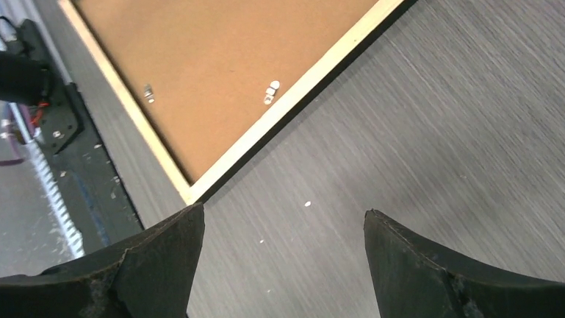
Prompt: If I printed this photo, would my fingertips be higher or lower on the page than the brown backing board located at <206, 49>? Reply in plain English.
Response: In the photo, the fingertips appear lower than the brown backing board located at <206, 49>.

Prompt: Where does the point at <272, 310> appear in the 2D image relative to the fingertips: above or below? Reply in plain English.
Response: In the 2D image, the point at <272, 310> is below the fingertips.

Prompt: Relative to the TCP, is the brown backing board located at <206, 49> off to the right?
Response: no

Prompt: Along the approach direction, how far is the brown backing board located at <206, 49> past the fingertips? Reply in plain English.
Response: Along where the gripper points, the separation between its tips and the brown backing board located at <206, 49> is 23.1 cm.

